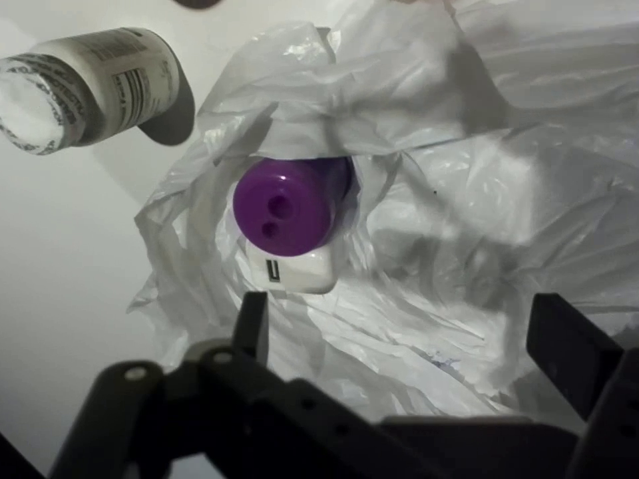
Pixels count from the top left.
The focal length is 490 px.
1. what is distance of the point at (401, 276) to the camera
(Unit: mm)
274 mm
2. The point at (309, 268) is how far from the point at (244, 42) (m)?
0.12 m
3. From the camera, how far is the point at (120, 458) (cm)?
8 cm
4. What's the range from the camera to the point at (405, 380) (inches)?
12 in
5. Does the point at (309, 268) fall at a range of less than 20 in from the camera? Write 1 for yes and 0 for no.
1
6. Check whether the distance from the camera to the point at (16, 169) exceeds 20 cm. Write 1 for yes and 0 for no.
1
